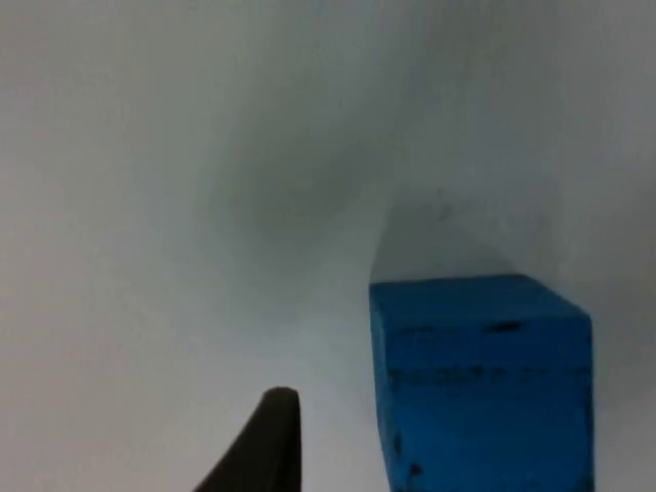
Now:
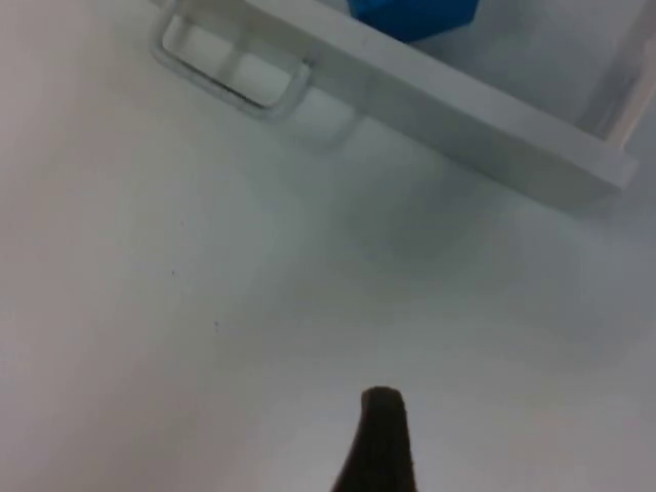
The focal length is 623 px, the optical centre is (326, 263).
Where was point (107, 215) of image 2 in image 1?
out of view
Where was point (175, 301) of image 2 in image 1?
out of view
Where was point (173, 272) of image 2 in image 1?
out of view
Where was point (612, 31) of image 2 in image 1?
out of view
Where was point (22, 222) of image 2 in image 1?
out of view
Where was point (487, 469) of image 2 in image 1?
[35, 342]
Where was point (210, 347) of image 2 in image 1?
out of view
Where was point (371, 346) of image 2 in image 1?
out of view
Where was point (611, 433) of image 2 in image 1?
[179, 255]
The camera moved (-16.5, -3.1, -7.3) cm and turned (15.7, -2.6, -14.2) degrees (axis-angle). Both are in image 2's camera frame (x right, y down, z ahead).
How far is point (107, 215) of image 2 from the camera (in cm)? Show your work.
In image 1: out of view, so can't triangulate
Estimated depth ≈ 29.1 cm
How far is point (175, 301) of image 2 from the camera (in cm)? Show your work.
In image 1: out of view, so can't triangulate
Estimated depth ≈ 28.5 cm
